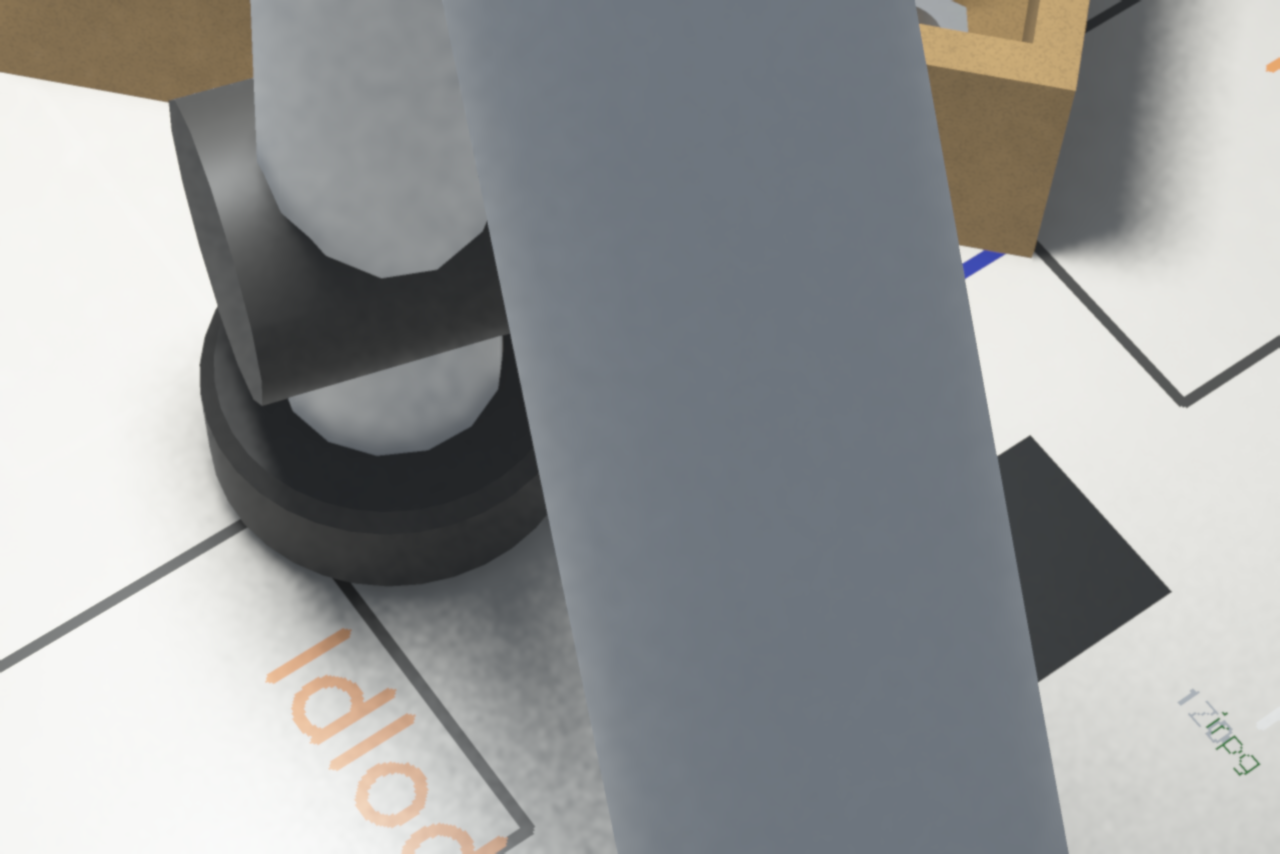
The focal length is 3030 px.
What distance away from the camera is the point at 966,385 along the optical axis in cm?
36.1

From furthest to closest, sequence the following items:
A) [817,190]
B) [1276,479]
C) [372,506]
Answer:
[1276,479], [372,506], [817,190]

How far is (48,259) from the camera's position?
2.649ft

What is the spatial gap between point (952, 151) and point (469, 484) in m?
0.16

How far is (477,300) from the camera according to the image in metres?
0.68

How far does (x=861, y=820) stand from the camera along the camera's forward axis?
1.157 feet

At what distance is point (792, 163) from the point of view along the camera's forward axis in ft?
1.12

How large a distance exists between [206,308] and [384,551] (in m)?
0.10

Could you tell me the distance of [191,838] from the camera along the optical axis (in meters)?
0.72

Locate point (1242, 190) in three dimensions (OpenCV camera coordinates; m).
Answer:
(0.166, -0.065, 0.833)

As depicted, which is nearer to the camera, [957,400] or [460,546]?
[957,400]

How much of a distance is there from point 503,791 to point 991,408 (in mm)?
167

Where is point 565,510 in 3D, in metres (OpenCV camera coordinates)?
(-0.009, 0.010, 0.363)

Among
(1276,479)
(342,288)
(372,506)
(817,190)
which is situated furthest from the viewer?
(1276,479)

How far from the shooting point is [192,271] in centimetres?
80.7

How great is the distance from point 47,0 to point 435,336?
0.622ft

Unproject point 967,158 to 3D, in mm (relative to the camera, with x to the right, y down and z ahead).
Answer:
(85, -70, 786)

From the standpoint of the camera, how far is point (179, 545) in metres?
0.77

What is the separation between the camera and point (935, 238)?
0.36 m

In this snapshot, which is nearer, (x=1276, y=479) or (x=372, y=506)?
(x=372, y=506)

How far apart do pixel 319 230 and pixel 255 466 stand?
105 millimetres

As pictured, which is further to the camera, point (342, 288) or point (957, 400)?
point (342, 288)

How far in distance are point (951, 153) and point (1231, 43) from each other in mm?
120
